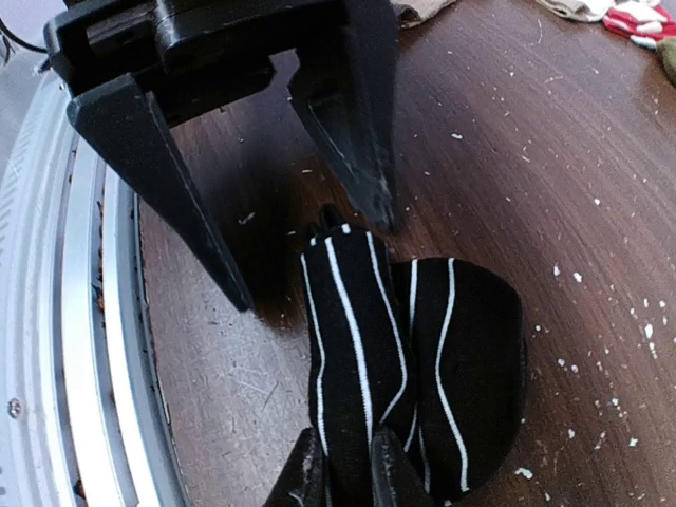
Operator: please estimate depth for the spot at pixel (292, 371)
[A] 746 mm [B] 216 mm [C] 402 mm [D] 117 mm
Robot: D
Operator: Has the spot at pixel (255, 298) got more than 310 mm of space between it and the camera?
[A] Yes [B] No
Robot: B
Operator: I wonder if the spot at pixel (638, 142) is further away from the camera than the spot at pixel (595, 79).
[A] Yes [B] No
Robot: B
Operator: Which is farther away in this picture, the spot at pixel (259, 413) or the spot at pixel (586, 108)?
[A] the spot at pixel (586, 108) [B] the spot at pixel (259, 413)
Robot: A
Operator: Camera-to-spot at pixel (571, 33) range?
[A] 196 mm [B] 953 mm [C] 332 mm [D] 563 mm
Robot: A
